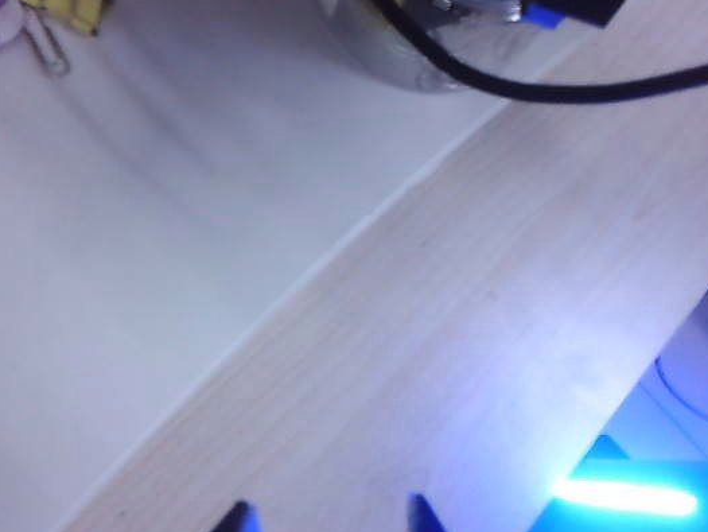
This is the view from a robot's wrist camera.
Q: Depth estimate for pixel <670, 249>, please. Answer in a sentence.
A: Its depth is about 330 millimeters.
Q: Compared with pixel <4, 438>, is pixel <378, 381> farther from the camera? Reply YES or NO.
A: YES
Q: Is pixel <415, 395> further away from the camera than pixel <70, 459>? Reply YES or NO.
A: YES
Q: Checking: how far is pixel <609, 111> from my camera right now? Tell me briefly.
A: Estimated at 334 millimeters.
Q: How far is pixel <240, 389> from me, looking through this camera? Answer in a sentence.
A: The depth is 265 millimeters.
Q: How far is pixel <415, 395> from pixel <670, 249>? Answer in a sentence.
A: That's roughly 170 millimeters.
